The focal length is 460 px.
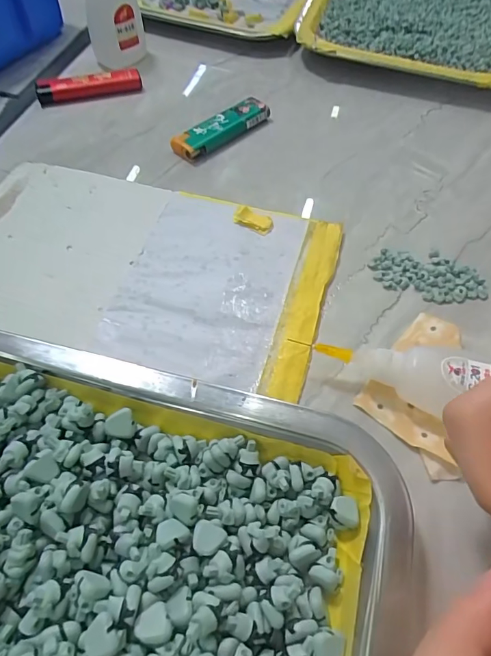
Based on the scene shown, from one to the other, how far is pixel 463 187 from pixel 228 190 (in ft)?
0.526

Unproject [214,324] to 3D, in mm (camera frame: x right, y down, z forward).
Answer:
(-16, -2, 239)

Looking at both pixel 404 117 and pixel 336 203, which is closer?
pixel 336 203

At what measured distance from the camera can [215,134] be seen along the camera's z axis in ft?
1.057

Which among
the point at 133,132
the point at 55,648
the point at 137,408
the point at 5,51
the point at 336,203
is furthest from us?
the point at 5,51

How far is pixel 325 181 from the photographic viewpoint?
0.309 metres

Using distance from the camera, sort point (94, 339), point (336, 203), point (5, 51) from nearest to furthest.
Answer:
1. point (94, 339)
2. point (336, 203)
3. point (5, 51)

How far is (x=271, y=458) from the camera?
19.6 cm

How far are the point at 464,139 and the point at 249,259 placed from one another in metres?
0.208

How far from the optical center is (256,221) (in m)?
0.276

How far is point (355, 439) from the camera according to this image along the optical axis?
0.189 meters

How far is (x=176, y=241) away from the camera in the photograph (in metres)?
0.269

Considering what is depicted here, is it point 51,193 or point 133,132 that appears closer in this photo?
point 51,193

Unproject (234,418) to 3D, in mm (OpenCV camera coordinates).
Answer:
(-5, 39, 196)

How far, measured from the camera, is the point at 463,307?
25.3 cm

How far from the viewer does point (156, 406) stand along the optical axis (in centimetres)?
20.0

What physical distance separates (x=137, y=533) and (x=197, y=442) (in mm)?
43

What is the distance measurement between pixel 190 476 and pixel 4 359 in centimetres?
10.2

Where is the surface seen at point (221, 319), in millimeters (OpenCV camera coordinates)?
(-12, -4, 240)

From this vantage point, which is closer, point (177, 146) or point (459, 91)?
point (177, 146)

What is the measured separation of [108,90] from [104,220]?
0.493 ft

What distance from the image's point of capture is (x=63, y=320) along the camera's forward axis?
9.39 inches

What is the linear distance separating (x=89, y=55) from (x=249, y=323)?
30.5 cm
